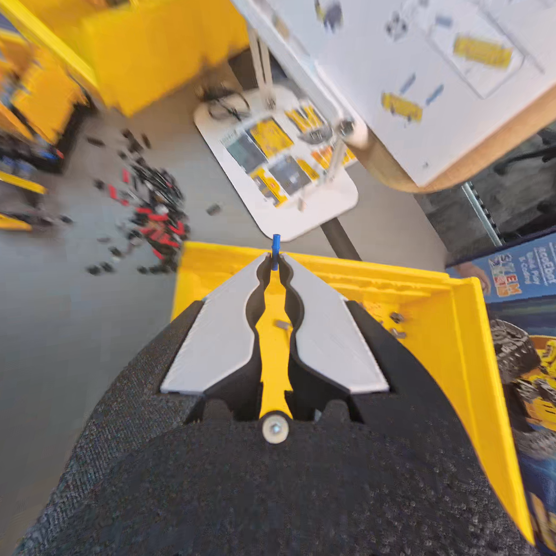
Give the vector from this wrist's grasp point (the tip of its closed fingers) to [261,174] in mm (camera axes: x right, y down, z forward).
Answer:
(-22, -127, 166)

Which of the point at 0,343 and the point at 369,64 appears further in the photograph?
the point at 0,343

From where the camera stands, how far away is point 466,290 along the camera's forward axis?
0.771 ft

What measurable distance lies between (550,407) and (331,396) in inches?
12.56

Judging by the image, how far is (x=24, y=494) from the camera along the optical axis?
20.2cm

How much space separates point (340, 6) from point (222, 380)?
0.212 metres

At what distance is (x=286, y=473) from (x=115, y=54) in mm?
377

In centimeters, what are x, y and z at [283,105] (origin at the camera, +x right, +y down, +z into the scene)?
(0.9, -25.7, 34.7)

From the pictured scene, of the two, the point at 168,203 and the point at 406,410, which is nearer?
the point at 406,410

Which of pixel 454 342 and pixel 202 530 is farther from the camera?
pixel 454 342

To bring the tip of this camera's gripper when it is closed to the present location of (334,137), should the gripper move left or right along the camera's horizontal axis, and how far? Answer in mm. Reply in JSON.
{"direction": "right", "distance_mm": 88}

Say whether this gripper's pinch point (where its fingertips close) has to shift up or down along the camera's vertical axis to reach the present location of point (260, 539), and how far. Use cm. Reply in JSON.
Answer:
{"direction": "down", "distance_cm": 5.7}

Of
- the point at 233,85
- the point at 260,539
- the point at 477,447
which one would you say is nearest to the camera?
the point at 260,539

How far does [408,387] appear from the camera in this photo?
0.210ft

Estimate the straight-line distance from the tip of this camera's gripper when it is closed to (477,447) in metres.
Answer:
0.256

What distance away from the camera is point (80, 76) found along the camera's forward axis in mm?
258

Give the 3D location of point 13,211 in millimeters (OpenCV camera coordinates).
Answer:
(-286, -72, 252)

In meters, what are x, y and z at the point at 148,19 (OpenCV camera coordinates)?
(-0.135, -0.269, 0.243)

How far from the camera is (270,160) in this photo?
0.322 meters

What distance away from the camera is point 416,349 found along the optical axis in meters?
0.287

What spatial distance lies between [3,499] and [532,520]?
0.514 meters

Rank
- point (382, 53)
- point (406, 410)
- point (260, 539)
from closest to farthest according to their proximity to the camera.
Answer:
point (260, 539)
point (406, 410)
point (382, 53)

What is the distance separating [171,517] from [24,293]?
0.312 metres

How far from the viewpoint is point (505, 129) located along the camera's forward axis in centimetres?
12.4

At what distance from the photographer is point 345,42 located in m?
0.145

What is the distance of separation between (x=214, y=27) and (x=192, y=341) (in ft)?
1.406

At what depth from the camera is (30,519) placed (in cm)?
19.9
